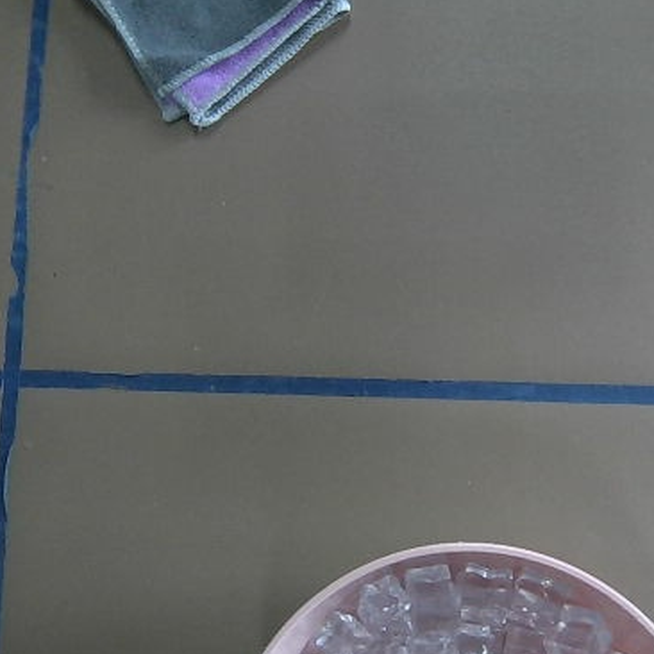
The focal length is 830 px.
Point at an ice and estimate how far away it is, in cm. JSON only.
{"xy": [433, 592], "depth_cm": 37.3}
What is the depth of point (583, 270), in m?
0.433
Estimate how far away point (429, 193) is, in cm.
44.3
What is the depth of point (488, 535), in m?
0.427
